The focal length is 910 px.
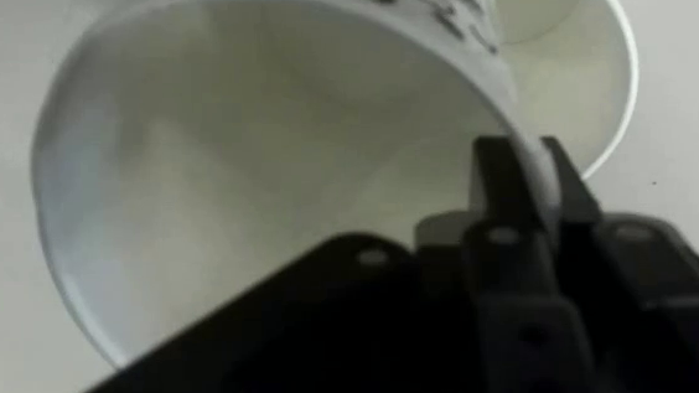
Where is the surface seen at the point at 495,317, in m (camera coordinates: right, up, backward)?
(0.016, -0.013, -0.103)

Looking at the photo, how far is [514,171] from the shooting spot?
0.154 meters

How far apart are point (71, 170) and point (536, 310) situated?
0.089m

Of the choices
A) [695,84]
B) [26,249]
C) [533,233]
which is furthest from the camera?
[26,249]

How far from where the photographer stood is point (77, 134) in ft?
0.513

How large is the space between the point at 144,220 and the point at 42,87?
0.938ft

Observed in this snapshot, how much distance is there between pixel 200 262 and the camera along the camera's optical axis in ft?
0.596

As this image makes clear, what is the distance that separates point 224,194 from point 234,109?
2.1 centimetres

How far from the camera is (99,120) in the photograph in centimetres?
16.1

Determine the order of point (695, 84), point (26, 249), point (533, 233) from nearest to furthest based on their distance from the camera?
point (533, 233)
point (695, 84)
point (26, 249)

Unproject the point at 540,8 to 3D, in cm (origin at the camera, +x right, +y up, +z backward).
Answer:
(7.2, 7.1, -33.7)

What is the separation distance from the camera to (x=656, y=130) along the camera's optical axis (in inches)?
14.76

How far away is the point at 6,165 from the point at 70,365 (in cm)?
12.9

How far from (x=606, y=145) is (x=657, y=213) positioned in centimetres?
14.8

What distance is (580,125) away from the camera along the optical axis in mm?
269

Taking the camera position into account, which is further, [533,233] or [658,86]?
[658,86]

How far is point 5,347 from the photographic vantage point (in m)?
0.532

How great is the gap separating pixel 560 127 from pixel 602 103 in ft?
0.057

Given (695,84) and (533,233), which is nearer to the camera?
(533,233)

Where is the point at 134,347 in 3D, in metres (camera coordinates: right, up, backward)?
(-0.038, -0.026, -0.162)

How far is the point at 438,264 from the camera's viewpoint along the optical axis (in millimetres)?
131

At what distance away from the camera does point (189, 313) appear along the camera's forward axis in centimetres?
17.4
